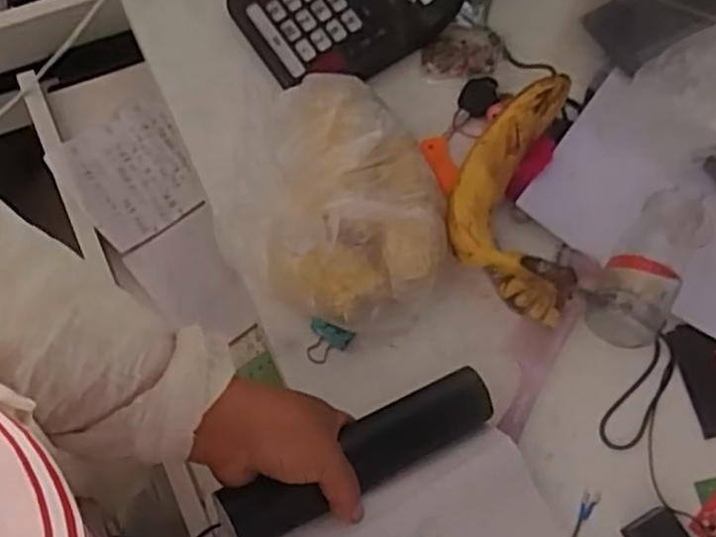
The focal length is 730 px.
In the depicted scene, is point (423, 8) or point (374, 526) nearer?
point (374, 526)

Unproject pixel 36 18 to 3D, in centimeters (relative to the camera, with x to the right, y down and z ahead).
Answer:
(-33.0, -24.8, 75.6)

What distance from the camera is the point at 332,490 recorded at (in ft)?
1.448

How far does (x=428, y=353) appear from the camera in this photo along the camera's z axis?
57.8 cm

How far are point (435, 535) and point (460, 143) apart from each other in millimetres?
352

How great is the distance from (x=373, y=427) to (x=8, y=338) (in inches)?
9.70

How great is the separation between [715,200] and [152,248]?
50.5 centimetres

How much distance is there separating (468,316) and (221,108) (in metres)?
0.268

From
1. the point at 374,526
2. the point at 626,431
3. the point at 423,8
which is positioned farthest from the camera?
the point at 423,8

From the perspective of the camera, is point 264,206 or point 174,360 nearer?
point 174,360

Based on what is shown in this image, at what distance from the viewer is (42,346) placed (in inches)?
13.78

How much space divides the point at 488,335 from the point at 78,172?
1.419 ft

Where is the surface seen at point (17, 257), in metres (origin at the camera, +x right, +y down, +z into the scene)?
(-0.178, -0.005, 0.368)

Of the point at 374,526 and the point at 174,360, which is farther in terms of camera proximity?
the point at 374,526

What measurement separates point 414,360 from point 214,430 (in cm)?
22.0

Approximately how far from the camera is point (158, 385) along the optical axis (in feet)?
1.250

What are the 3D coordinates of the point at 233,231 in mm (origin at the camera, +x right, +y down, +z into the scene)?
(-103, -27, 589)

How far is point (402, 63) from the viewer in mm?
696

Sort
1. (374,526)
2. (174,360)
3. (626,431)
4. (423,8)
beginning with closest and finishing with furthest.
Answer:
(174,360) → (374,526) → (626,431) → (423,8)

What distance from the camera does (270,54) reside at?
2.178 feet

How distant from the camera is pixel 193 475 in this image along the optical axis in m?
0.617

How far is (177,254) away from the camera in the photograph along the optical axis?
70.7 centimetres

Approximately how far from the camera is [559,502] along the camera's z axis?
21.59 inches
